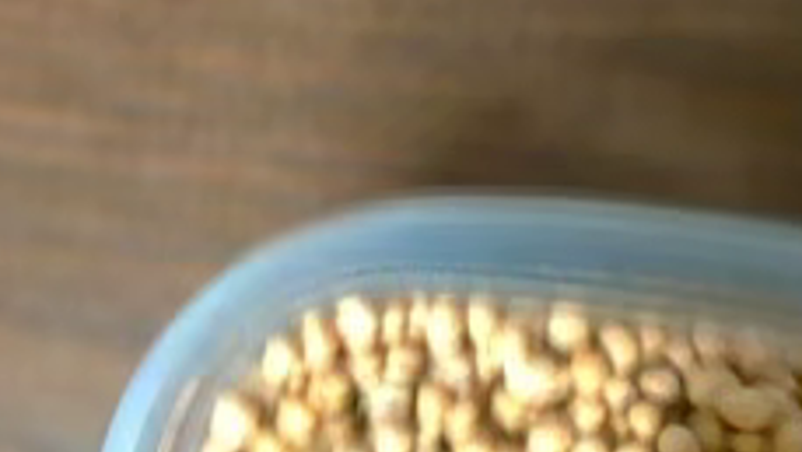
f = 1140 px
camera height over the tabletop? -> The camera is at 21.7 cm.
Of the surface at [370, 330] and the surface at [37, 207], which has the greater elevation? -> The surface at [370, 330] is higher.
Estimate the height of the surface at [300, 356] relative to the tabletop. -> Its height is 6.4 cm.
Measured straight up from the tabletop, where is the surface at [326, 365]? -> It's 6.2 cm up.
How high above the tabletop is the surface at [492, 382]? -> Its height is 5.7 cm.
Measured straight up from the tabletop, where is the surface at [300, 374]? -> Its height is 6.3 cm.
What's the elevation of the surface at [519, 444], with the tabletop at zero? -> It's 5.7 cm up.
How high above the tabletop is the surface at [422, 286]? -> Its height is 6.3 cm.
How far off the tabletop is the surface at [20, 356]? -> Its height is 0.0 cm.
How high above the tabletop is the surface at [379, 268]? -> Its height is 6.7 cm.
